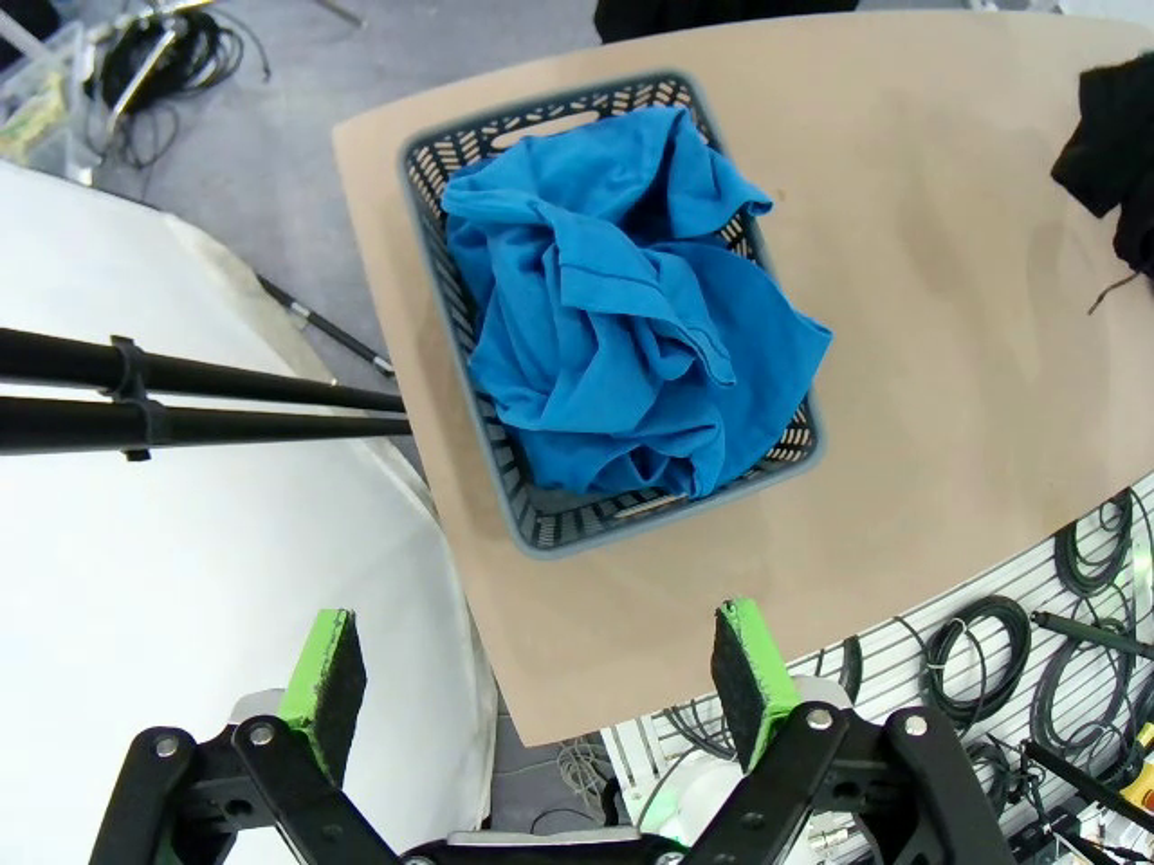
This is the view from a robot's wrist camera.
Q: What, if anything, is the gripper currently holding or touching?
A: The gripper is not holding or touching anything.
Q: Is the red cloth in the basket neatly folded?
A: The cloth is blue, not red, and it is crumpled.
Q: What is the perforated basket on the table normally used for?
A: Storing or carrying items, such as laundry.
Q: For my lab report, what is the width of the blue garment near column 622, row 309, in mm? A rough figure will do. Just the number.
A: 201
